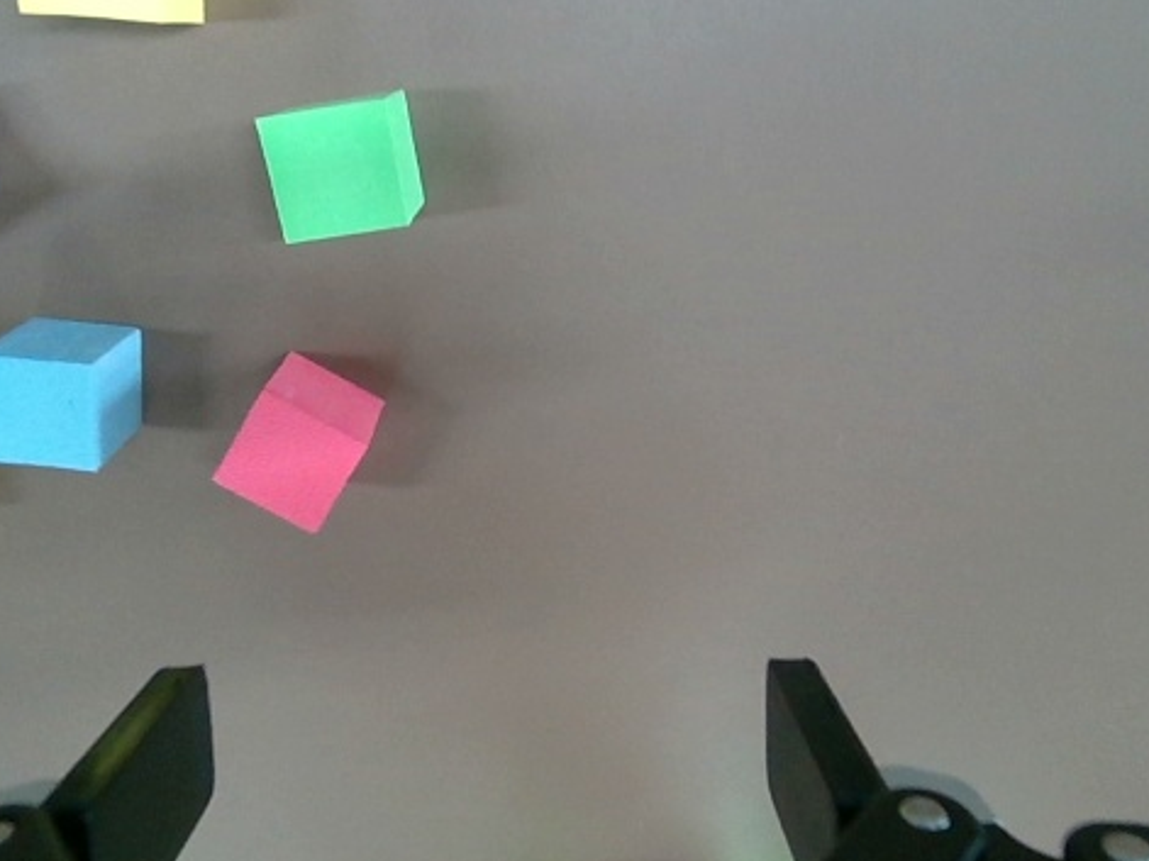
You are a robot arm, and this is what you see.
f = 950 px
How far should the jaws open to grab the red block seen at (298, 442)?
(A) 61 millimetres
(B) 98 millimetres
(A) 61 millimetres
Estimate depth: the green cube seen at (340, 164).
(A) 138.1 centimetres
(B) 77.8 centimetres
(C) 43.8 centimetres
(C) 43.8 centimetres
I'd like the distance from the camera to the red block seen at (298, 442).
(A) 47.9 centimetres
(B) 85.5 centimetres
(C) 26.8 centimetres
(A) 47.9 centimetres
